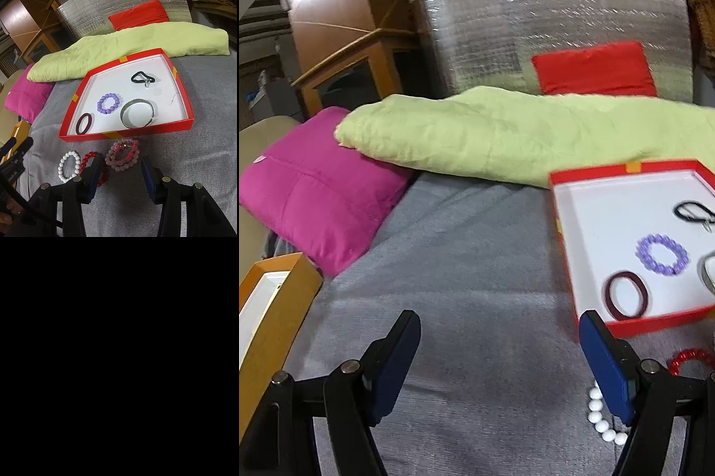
Input: The grey cover at x=464, y=276 or the magenta cushion at x=313, y=205, which one's closer?
Output: The grey cover.
Input: Estimate the distance from the camera to the green quilt at x=540, y=135.
Output: Approx. 383mm.
Input: What's nearer the camera in this picture, the spot at pixel x=690, y=208 or the spot at pixel x=457, y=432?
Output: The spot at pixel x=457, y=432.
Input: Determine the distance from the spot at pixel x=586, y=219 to the green quilt at x=540, y=135.
Output: Approx. 160mm.
Input: If you measured straight from the magenta cushion at x=313, y=205 to the spot at pixel x=600, y=339 with a ruler, what would you get?
Output: Approx. 444mm.
Input: Is the camera more than 140mm away from the spot at pixel x=600, y=339? Answer yes or no.
Output: No.
